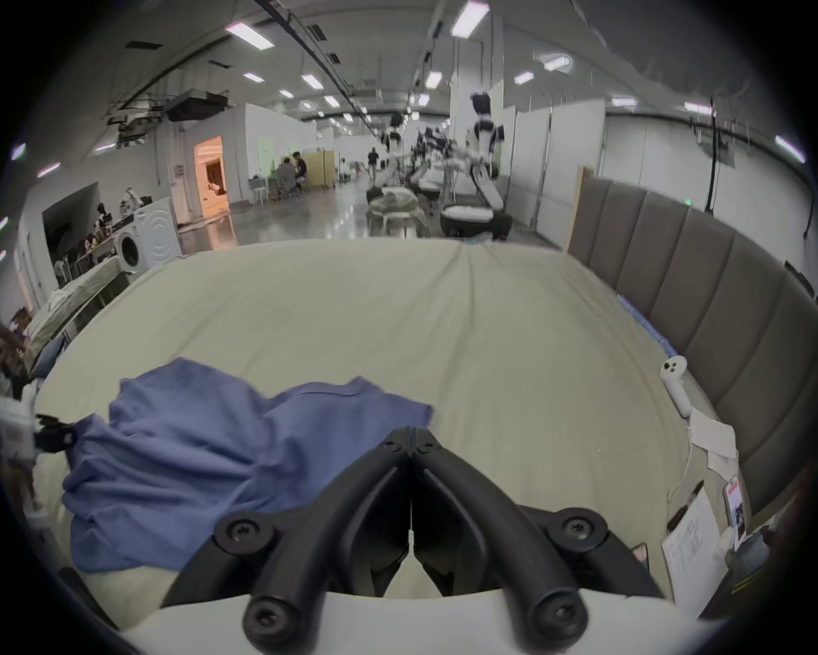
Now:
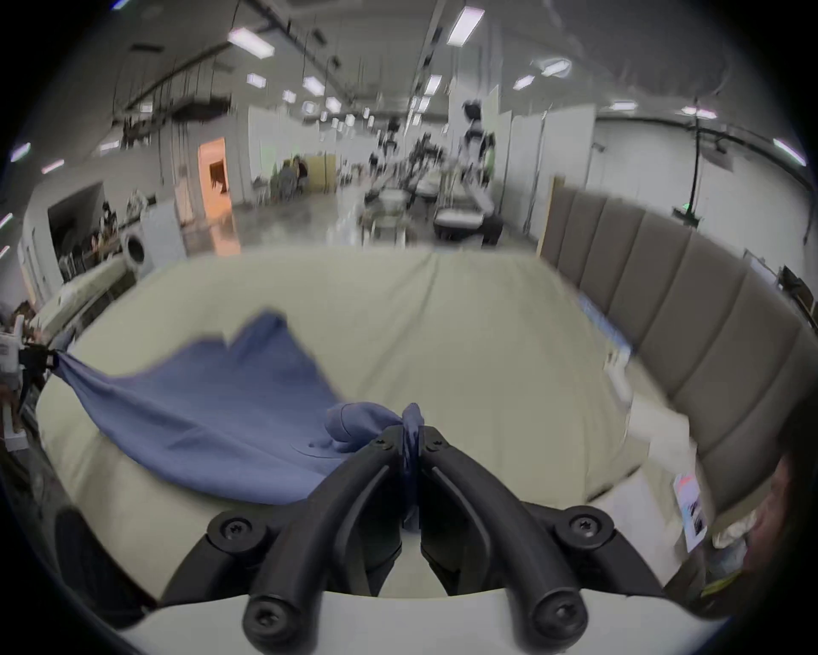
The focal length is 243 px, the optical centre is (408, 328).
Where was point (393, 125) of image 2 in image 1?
[396, 120]
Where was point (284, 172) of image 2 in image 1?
[282, 170]
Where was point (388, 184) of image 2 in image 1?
[389, 180]
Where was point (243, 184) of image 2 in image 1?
[240, 182]
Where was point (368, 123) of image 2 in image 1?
[366, 120]
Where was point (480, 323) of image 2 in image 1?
[538, 328]
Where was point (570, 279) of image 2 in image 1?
[605, 279]
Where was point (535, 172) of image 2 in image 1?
[542, 167]
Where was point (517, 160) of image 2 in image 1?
[522, 156]
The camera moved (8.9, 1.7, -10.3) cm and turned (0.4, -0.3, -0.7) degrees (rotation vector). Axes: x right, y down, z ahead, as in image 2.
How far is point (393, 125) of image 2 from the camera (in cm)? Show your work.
Same point in image 1: (396, 120)
Lens distortion: too large to triangulate
Depth ≈ 286.4 cm
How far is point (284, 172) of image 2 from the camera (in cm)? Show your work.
Same point in image 1: (282, 170)
Lens distortion: too large to triangulate
Depth ≈ 521.7 cm
